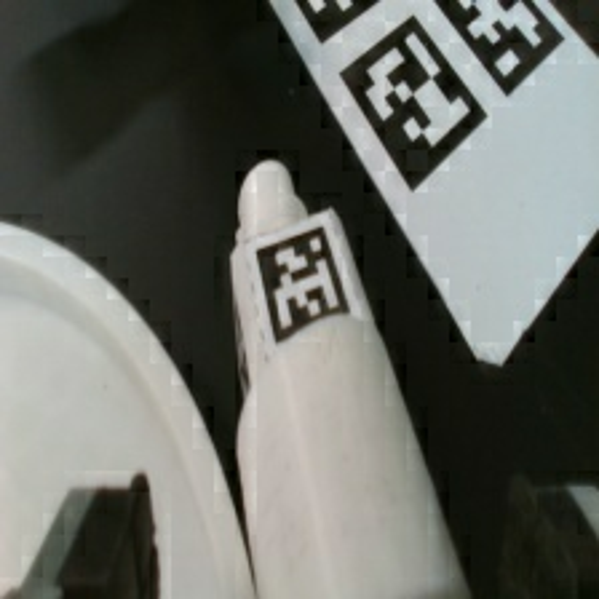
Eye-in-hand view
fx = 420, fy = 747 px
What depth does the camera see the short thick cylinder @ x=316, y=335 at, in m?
In camera coordinates, the short thick cylinder @ x=316, y=335 has a depth of 0.099 meters.

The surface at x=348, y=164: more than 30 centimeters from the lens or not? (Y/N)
N

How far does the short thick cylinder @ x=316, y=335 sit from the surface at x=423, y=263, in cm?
As the crow flies, the surface at x=423, y=263 to the short thick cylinder @ x=316, y=335 is 7.8 centimeters.

